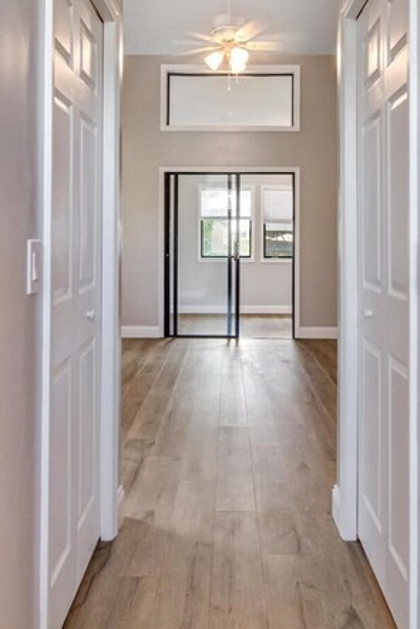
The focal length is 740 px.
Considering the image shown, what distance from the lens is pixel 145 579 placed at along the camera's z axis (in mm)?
2744

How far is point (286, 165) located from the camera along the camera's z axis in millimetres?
8310

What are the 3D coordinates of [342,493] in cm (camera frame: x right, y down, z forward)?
(52, 68, 303)

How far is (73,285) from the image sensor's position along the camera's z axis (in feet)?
7.69

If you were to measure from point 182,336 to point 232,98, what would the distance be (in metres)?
2.78

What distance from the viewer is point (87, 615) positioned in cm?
252

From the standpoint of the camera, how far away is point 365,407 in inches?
110

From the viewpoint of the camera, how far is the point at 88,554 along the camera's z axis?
2830 millimetres

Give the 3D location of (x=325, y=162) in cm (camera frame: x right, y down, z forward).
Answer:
(131, -173, 825)

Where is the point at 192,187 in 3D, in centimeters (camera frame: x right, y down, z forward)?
(-20, -155, 881)

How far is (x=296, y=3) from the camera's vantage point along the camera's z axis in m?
7.00

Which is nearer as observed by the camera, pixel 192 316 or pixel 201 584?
pixel 201 584

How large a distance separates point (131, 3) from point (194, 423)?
4493 millimetres

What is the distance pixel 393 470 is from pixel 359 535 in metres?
0.73

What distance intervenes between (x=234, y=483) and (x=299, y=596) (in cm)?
111

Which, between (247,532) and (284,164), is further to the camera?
(284,164)

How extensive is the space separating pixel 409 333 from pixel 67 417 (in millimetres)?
1069

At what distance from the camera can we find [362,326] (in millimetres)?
2794

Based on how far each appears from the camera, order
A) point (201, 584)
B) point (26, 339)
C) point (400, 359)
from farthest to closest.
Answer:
point (201, 584) → point (400, 359) → point (26, 339)

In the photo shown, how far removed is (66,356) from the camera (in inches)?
90.0

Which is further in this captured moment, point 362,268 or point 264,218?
point 264,218

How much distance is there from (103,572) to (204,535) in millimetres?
463

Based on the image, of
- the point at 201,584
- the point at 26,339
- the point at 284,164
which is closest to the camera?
the point at 26,339
